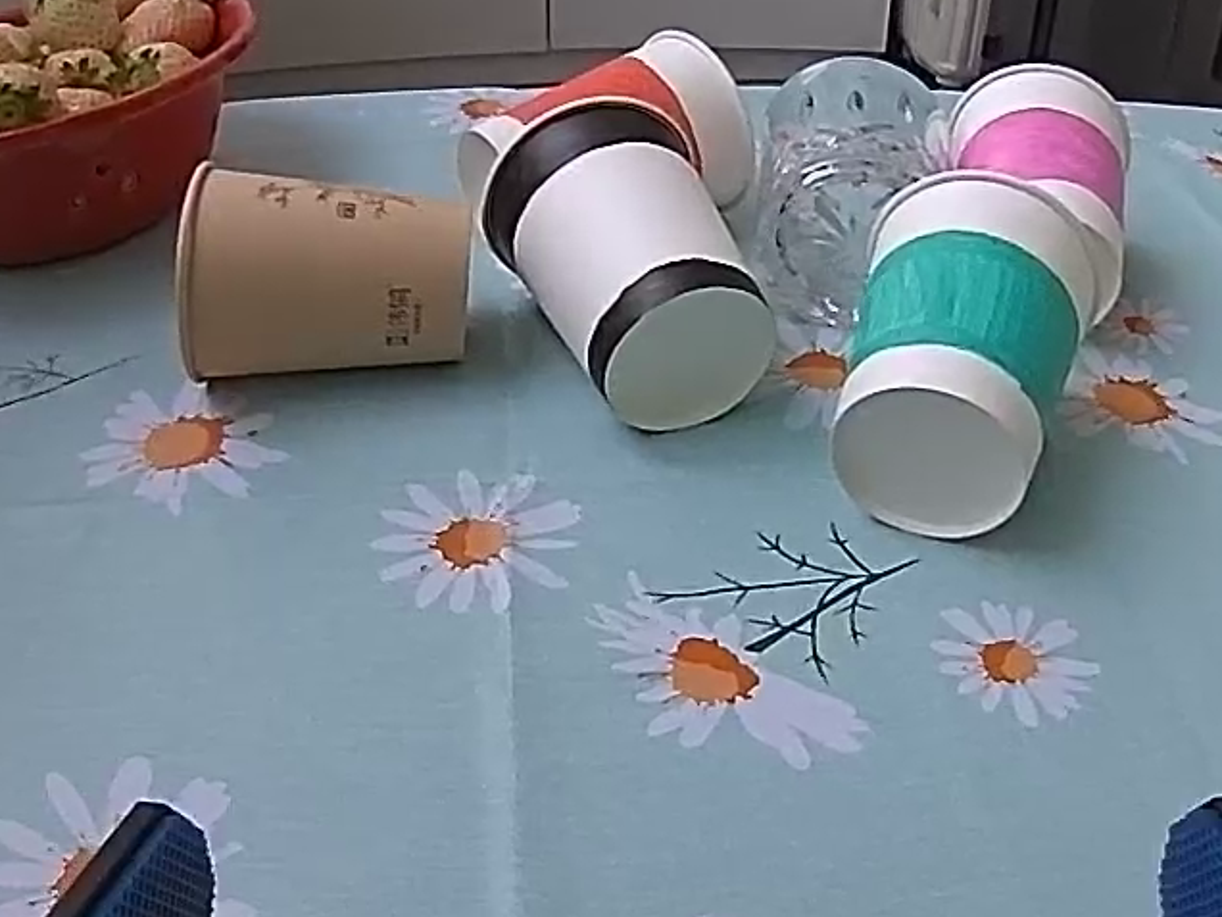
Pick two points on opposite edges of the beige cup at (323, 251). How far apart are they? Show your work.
Actual size ≈ 5.6 cm
Edge pixels: (323, 183), (323, 368)
Size in the image = 368 - 183 = 185 px
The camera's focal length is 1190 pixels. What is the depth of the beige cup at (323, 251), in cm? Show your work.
Depth = focal length · actual size / size in the image = 1190 · 5.6 / 185 = 36.0 cm
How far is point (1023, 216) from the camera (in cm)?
33.0
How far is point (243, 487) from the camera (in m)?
0.328
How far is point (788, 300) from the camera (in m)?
0.403
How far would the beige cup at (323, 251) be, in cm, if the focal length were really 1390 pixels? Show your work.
Depth = focal length · actual size / size in the image = 1390 · 5.6 / 185 = 42.1 cm
